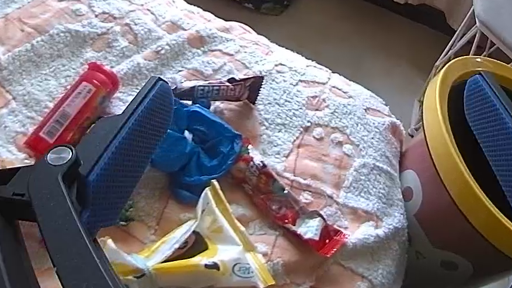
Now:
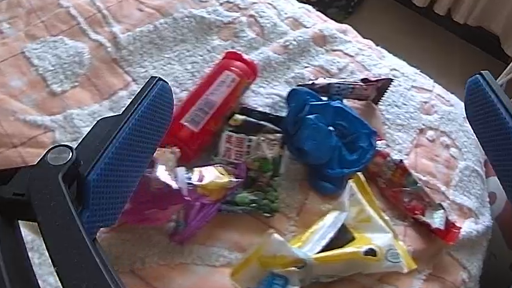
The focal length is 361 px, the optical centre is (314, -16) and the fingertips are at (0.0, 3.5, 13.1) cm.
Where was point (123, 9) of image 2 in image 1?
[8, 31]
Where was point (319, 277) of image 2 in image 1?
[167, 287]
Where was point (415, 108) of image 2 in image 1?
[301, 105]
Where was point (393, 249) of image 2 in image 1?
[242, 263]
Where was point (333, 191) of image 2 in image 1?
[191, 200]
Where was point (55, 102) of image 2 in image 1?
out of view
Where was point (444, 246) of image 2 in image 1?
[327, 257]
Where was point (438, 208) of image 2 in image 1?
[313, 216]
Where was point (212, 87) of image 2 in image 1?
[69, 99]
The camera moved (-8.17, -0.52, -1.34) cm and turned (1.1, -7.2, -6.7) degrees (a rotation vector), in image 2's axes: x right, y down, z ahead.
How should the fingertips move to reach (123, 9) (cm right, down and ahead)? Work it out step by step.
Match in image 1: (8, 31)
Lens distortion: too large to triangulate
Depth: about 27.8 cm
Right of the camera: about -16.4 cm
Down from the camera: about 2.1 cm
From the fingertips = (right, down, depth) - fingertips = (-16.4, 2.1, 27.8) - (0.0, 3.5, 13.1) = (-16.4, -1.4, 14.7) cm
Between the fingers? no
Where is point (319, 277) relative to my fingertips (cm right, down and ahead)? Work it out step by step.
Match in image 1: (167, 287)
Lens distortion: too large to triangulate
Depth: about 14.7 cm
Right of the camera: about 0.3 cm
Down from the camera: about 15.9 cm
From the fingertips = (right, down, depth) - fingertips = (0.3, 15.9, 14.7) - (0.0, 3.5, 13.1) = (0.3, 12.4, 1.6) cm
Between the fingers? no
